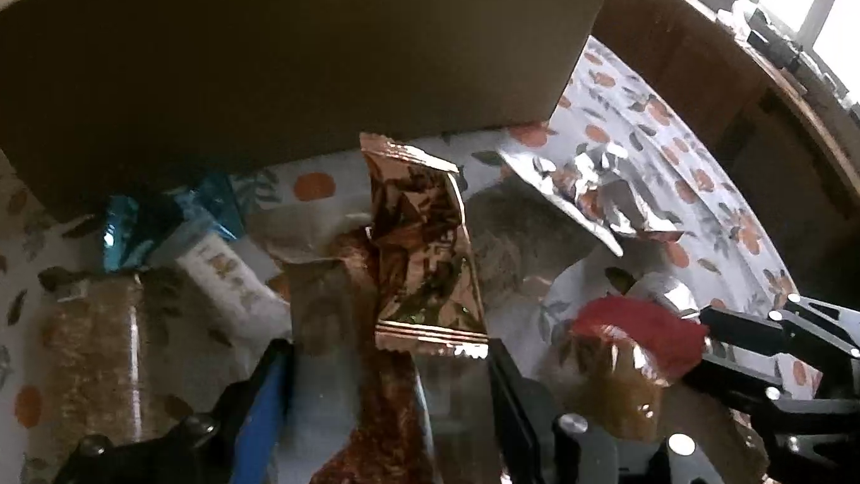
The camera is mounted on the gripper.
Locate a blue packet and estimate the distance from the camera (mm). <170, 220>, 155mm
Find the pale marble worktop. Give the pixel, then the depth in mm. I can't answer that: there isn't a pale marble worktop in the photo.
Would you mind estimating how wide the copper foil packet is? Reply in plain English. To fit around the copper foil packet, the fingers should spread 28mm.
